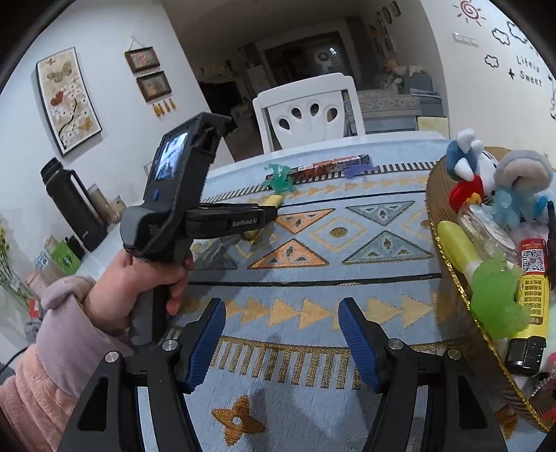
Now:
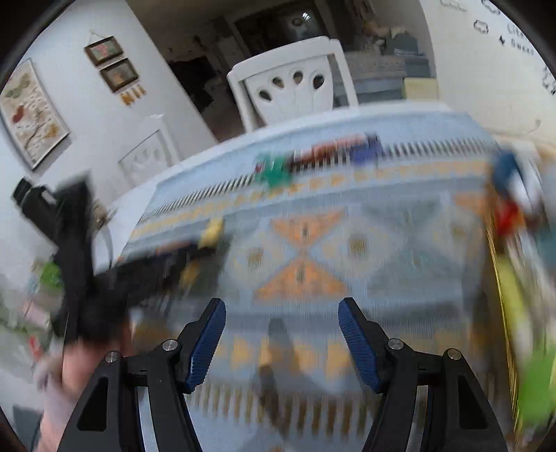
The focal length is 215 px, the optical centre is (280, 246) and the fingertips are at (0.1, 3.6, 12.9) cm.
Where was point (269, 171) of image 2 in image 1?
[276, 179]
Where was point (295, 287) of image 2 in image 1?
[283, 260]
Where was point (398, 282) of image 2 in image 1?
[369, 258]
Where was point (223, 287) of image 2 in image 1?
[224, 260]
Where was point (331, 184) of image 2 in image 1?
[325, 191]
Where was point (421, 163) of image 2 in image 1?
[404, 177]
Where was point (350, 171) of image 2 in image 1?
[343, 182]
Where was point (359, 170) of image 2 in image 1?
[350, 182]
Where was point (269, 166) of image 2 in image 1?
[276, 175]
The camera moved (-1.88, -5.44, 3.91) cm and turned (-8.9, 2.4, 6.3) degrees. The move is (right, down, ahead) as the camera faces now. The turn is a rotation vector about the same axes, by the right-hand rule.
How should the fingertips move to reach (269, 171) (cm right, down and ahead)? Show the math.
Same point in image 1: (276, 179)
Lens distortion: small
Corrected for the turn = (276, 179) rotated by (8.9, -2.4, -6.3) degrees = (257, 141)
Disparity in y = 141 - 171 = -30 px
Pixels from centre = 141 - 246 = -105 px
Depth = (focal length * move down - pixels from centre * move ahead) / disparity = (215 * (-5.44) - (-105) * 3.91) / (-30) = (-1169.6 - (-410.55)) / (-30) = -759.05 / (-30) = 25.3 cm
Right of the camera: about -1.3 cm
Down from the camera: about -9.3 cm
From the fingertips = (right, down, depth) - fingertips = (-1.3, -9.3, 25.3) - (0.1, 3.6, 12.9) = (-1.4, -12.9, 12.4) cm
Would closing now pinch that exact spot? no
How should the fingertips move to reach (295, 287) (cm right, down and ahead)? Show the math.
Same point in image 1: (283, 260)
Lens distortion: small
Corrected for the turn = (283, 260) rotated by (8.9, -2.4, -6.3) degrees = (274, 227)
Disparity in y = 227 - 287 = -60 px
Pixels from centre = 227 - 246 = -19 px
Depth = (focal length * move down - pixels from centre * move ahead) / disparity = (215 * (-5.44) - (-19) * 3.91) / (-60) = (-1169.6 - (-74.29)) / (-60) = -1095.31 / (-60) = 18.3 cm
Right of the camera = (x - centre x) * depth / focal length = (295 - 280) * 18.3 / 215 = 1.3 cm
Down from the camera = (y - centre y) * depth / focal length = (287 - 246) * 18.3 / 215 = 3.5 cm
From the fingertips = (right, down, depth) - fingertips = (1.3, 3.5, 18.3) - (0.1, 3.6, 12.9) = (1.2, -0.1, 5.4) cm
Would closing now pinch that exact spot? no
